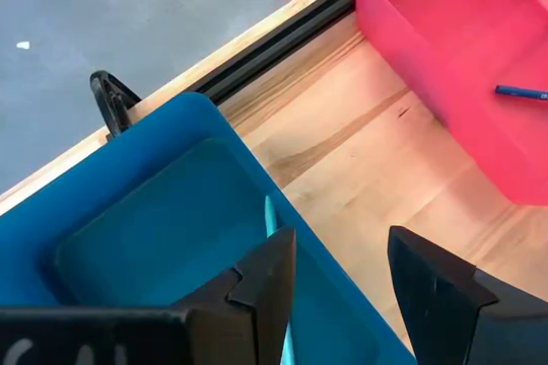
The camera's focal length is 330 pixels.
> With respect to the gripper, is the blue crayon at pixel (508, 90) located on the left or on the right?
Right.
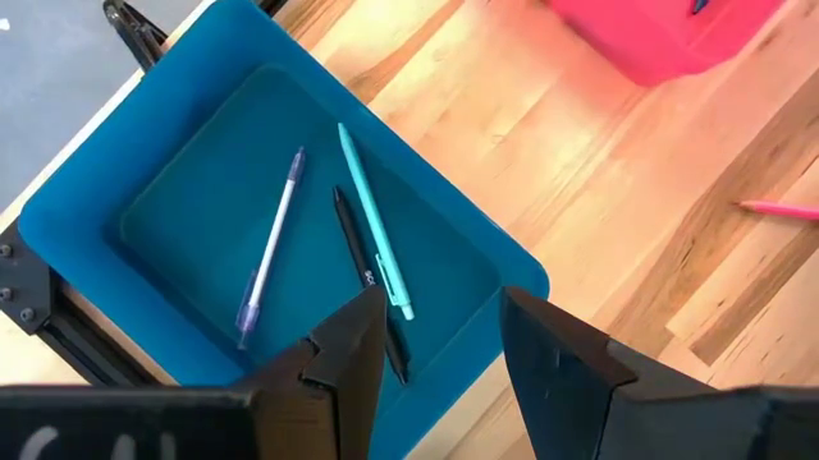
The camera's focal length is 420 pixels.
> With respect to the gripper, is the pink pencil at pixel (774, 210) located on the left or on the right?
Right.
